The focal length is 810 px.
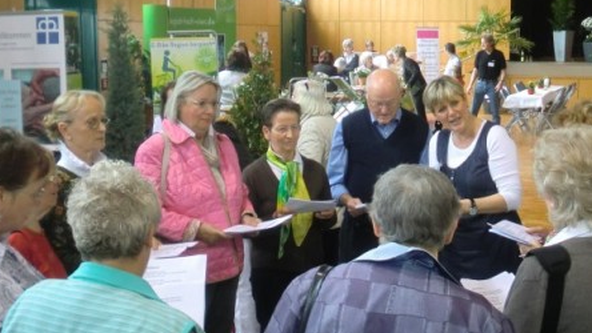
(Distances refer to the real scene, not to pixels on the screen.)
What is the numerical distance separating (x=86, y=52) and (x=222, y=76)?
2345mm

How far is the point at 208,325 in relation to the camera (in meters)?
2.92

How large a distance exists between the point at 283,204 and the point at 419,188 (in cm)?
174

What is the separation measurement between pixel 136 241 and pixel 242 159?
3.07m

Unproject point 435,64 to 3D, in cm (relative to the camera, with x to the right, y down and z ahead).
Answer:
(216, -158, 1235)

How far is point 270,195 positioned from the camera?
3317 millimetres

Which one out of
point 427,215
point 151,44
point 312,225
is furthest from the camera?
point 151,44

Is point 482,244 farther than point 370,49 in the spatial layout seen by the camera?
No

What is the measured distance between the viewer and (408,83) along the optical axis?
9584mm

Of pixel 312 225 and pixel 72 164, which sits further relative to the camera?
pixel 312 225

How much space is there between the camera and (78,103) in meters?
2.71

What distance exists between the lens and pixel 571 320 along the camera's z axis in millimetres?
1552

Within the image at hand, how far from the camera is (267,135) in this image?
3396 millimetres

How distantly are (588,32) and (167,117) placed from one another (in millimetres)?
17204

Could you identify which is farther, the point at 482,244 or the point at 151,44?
the point at 151,44

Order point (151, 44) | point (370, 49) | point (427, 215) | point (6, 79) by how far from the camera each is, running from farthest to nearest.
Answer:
point (370, 49)
point (151, 44)
point (6, 79)
point (427, 215)

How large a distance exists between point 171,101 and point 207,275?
0.63m

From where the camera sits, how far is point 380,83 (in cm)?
346

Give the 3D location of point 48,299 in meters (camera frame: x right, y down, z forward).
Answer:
(-0.43, 0.23, 1.45)

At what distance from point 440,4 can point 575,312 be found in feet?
51.2

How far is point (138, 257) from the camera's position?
150cm

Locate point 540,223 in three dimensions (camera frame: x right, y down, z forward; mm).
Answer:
(2096, 487, 6804)

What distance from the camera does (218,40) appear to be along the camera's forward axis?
9.15 metres
